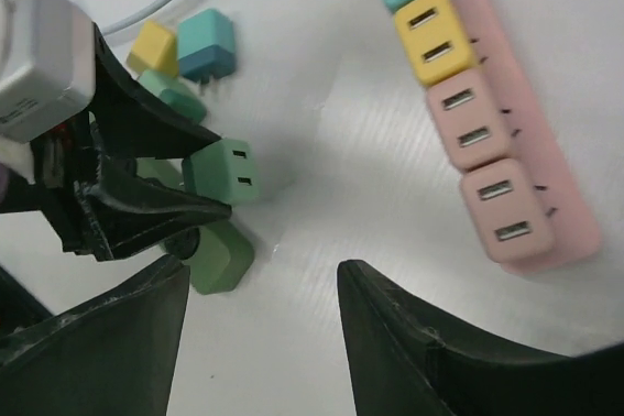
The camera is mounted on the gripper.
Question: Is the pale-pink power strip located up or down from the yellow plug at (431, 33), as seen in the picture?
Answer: down

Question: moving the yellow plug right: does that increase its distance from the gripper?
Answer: yes

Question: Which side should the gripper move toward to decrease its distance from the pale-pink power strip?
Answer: right

